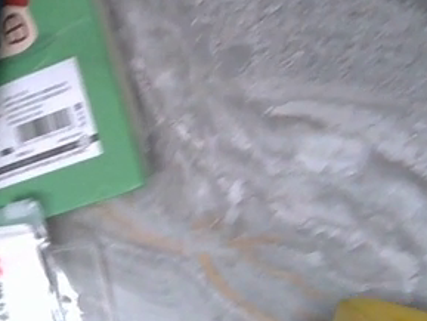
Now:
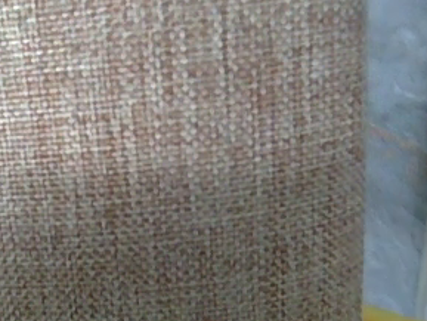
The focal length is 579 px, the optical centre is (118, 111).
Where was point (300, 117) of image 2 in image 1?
out of view
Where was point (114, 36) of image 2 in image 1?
out of view
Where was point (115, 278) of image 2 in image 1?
out of view
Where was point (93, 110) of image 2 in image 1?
out of view
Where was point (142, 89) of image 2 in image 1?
out of view
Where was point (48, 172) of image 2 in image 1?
out of view
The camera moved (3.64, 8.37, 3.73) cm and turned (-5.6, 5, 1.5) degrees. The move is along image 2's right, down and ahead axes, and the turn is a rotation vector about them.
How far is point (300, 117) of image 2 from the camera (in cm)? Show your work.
Match in image 1: out of view, so can't triangulate
Depth ≈ 5.8 cm
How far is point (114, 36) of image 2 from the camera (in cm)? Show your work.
Match in image 1: out of view, so can't triangulate
Depth ≈ 5.7 cm
